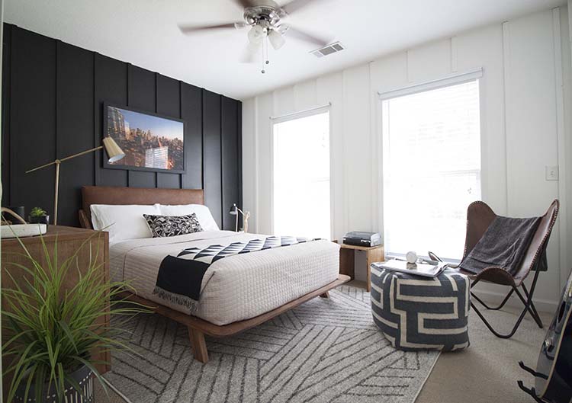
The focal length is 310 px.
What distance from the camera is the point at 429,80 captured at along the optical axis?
3395 millimetres

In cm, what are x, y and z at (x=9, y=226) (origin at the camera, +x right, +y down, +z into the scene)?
(-130, 12, 147)

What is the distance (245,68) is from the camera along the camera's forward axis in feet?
13.0

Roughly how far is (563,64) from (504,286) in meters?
2.05

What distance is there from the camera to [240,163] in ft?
17.1

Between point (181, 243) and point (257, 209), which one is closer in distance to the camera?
point (181, 243)

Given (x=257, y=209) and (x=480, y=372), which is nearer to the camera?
(x=480, y=372)

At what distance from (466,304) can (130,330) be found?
8.09 ft

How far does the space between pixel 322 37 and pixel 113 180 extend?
112 inches

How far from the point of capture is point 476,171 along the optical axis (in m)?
3.16

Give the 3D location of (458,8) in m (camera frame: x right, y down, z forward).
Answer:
(1.53, -1.71, 2.76)

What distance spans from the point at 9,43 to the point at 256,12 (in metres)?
2.38

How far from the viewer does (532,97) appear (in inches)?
111

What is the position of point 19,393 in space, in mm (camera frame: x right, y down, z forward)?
(-1041, 751, 1217)

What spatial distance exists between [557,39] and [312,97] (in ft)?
8.46

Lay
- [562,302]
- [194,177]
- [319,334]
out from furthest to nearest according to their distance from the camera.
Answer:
[194,177] > [319,334] > [562,302]

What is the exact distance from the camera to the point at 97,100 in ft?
11.5

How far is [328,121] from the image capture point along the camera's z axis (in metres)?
4.25

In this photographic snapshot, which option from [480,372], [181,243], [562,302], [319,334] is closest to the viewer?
[562,302]

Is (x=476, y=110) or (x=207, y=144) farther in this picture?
(x=207, y=144)

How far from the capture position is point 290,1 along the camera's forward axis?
2.59 m

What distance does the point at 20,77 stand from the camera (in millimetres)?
2969

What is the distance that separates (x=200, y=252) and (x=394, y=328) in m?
1.48
